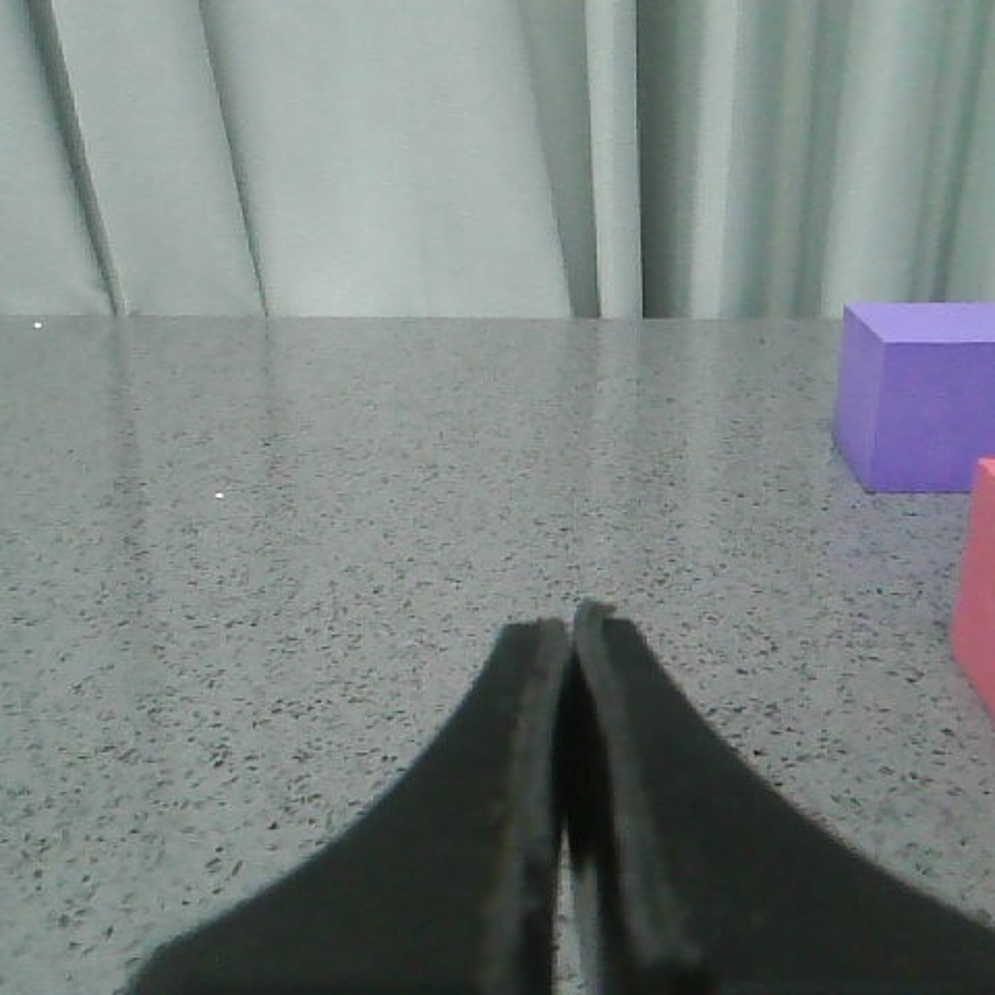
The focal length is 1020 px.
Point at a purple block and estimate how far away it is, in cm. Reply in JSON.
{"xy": [944, 382], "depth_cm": 37.5}
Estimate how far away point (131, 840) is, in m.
0.225
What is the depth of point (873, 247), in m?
0.628
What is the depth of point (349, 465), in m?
0.423
